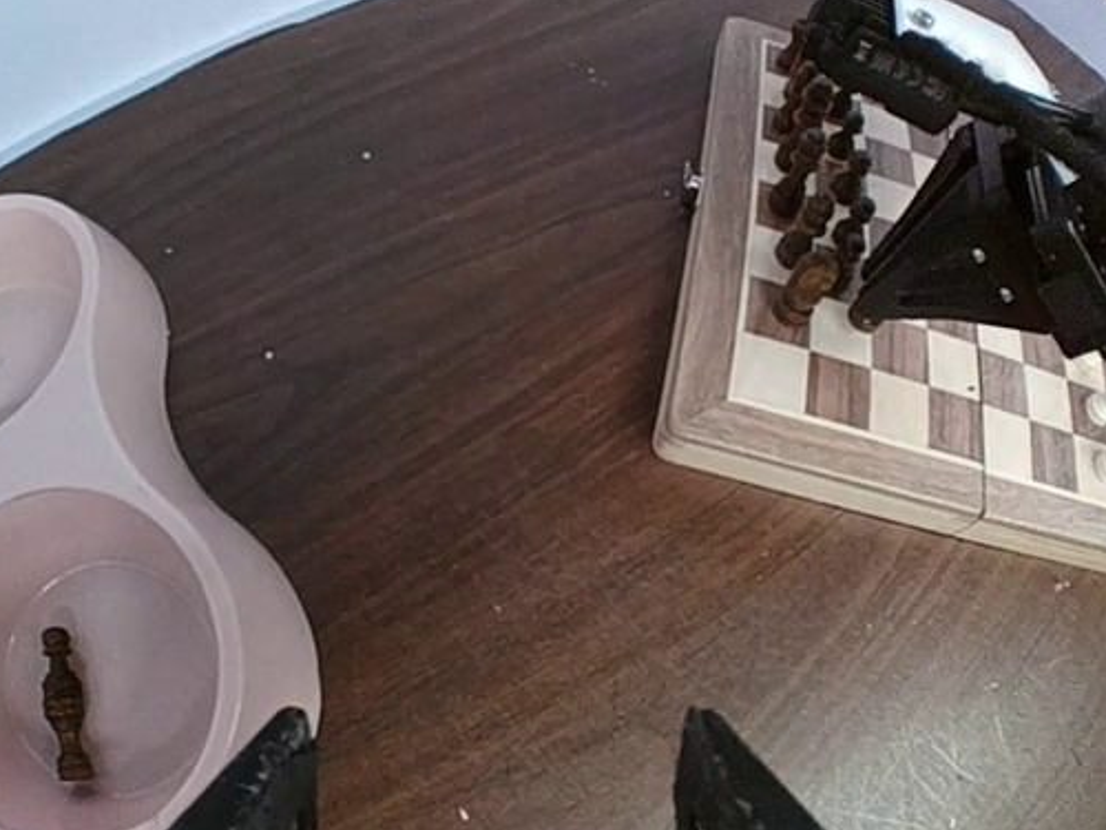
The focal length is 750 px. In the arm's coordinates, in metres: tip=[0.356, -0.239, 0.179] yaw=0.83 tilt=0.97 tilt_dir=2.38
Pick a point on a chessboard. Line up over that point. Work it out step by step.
Chessboard: at (945, 428)
Where the gripper would land: (479, 762)
Error right in the picture ≈ 0.196 m
Error up in the picture ≈ 0.120 m
Picture right, in the arm's axes = (cos(yaw), sin(yaw)) = (cos(0.83), sin(0.83)) = (0.675, 0.738)
Picture up, in the arm's axes = (-sin(yaw), cos(yaw)) = (-0.738, 0.675)
Move = error right · picture right + error up · picture up = 0.196 · (0.675, 0.738) + 0.120 · (-0.738, 0.675) = (0.044, 0.226) m
New position = tip + move = (0.356, -0.239) + (0.044, 0.226) = (0.400, -0.013) m
Length of the move = √(0.044² + 0.226²) = 0.230 m
Lined up before the move (within 0.02 m)? 0.230 ≥ 0.02, so no
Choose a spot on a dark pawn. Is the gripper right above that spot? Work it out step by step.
Dark pawn: at (788, 195)
Where the gripper would land: (479, 762)
Error right in the picture ≈ 0.138 m
Error up in the picture ≈ 0.232 m
Picture right, in the arm's axes = (cos(yaw), sin(yaw)) = (cos(0.83), sin(0.83)) = (0.675, 0.738)
Picture up, in the arm's axes = (-sin(yaw), cos(yaw)) = (-0.738, 0.675)
Move = error right · picture right + error up · picture up = 0.138 · (0.675, 0.738) + 0.232 · (-0.738, 0.675) = (-0.078, 0.258) m
New position = tip + move = (0.356, -0.239) + (-0.078, 0.258) = (0.278, 0.019) m
Length of the move = √((-0.078)² + 0.258²) = 0.270 m
Lined up (within 0.02 m)? 0.270 ≥ 0.02, so no
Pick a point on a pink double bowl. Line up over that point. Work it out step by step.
Pink double bowl: at (16, 496)
Where the gripper would land: (479, 762)
Error right in the picture ≈ -0.165 m
Error up in the picture ≈ 0.071 m
Picture right, in the arm's axes = (cos(yaw), sin(yaw)) = (cos(0.83), sin(0.83)) = (0.675, 0.738)
Picture up, in the arm's axes = (-sin(yaw), cos(yaw)) = (-0.738, 0.675)
Move = error right · picture right + error up · picture up = -0.165 · (0.675, 0.738) + 0.071 · (-0.738, 0.675) = (-0.164, -0.074) m
New position = tip + move = (0.356, -0.239) + (-0.164, -0.074) = (0.192, -0.313) m
Length of the move = √((-0.164)² + (-0.074)²) = 0.180 m
Lined up before the move (within 0.02 m)? 0.180 ≥ 0.02, so no
